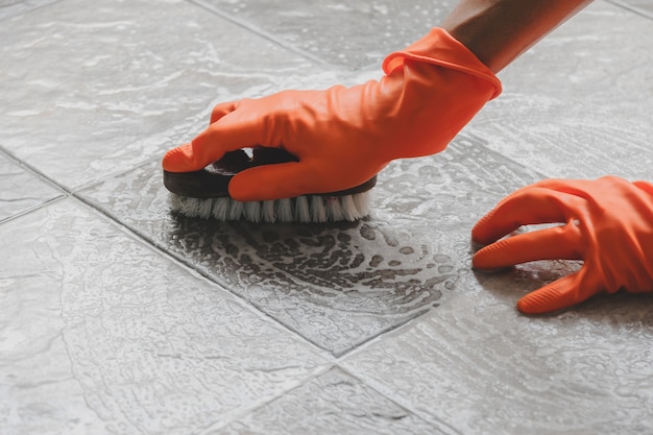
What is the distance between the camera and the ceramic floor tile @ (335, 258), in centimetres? 120.3 cm
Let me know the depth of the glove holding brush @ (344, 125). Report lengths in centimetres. 120.0 cm
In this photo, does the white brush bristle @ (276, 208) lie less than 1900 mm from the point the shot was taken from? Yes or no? yes
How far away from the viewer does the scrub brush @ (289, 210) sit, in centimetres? 123.2 cm
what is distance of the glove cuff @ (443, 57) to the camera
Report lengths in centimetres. 119.5 cm
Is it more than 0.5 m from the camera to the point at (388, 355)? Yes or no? yes
